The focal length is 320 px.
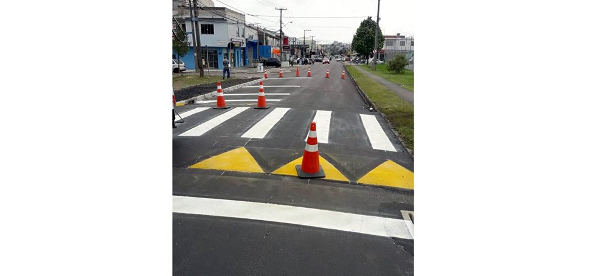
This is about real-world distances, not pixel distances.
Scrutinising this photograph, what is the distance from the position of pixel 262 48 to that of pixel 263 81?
125 feet

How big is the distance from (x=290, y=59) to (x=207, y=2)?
17140 mm

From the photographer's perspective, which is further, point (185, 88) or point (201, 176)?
point (185, 88)

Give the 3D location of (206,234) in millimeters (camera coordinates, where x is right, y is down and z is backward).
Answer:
(-815, 893, -2906)

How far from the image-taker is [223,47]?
3844 cm

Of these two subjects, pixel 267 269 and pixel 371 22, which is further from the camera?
pixel 371 22

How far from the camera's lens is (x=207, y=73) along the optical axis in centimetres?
2928

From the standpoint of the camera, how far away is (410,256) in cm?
269

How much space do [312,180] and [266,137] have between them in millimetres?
2154

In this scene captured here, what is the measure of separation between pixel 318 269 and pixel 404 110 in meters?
7.93

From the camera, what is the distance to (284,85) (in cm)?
1731

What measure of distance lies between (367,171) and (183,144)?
326 cm

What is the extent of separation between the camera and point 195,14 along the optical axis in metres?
22.0

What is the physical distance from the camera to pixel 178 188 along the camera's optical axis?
3.96 metres

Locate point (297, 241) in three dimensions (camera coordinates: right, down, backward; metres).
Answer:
(0.02, 0.93, -2.83)

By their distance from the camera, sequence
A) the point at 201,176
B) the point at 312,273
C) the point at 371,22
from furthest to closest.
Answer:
the point at 371,22, the point at 201,176, the point at 312,273

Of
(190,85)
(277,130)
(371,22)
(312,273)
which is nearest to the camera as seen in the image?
(312,273)

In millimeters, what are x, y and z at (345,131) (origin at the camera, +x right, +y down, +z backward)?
(1122, -141, -6969)

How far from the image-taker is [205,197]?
370 cm

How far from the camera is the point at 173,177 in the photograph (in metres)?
4.25

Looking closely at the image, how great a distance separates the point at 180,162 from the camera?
4.86 meters

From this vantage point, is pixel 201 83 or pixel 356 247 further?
pixel 201 83

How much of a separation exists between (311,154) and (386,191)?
44.3 inches
